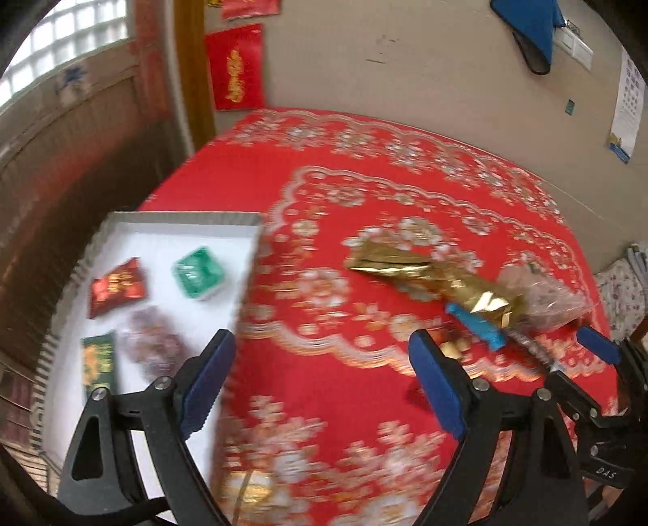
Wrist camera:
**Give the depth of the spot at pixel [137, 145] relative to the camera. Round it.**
0.42 m

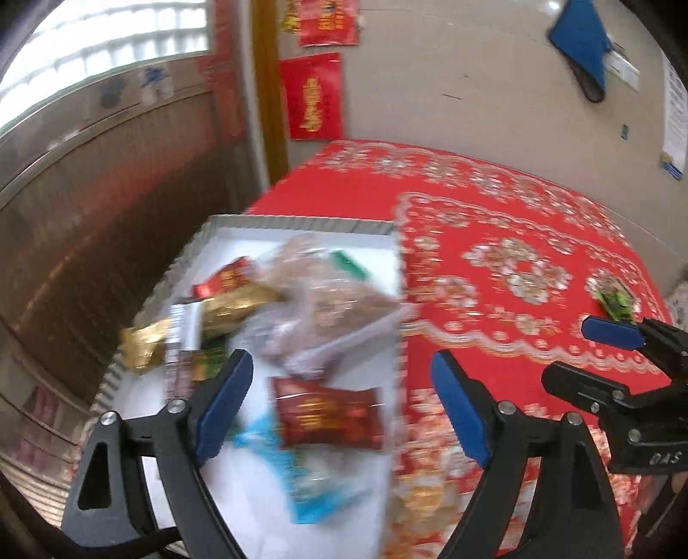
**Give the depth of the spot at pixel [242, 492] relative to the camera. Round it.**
0.13 m

